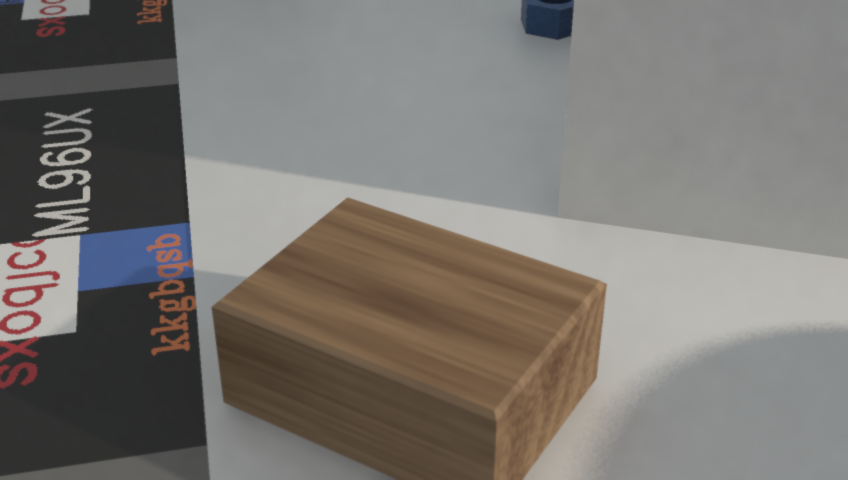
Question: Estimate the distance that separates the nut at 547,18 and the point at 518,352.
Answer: About 18.9 centimeters.

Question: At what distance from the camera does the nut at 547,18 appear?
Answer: About 36.8 centimeters.

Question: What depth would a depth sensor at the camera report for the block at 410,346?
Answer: About 20.4 centimeters.

